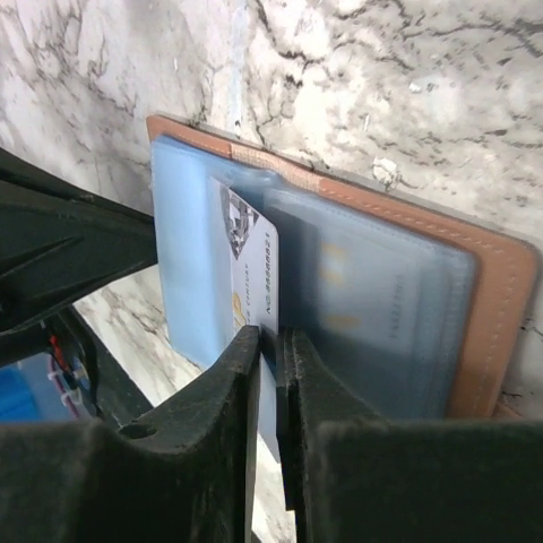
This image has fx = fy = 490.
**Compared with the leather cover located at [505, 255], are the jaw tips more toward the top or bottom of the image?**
Bottom

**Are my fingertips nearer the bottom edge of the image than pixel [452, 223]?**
Yes

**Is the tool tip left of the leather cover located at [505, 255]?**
Yes

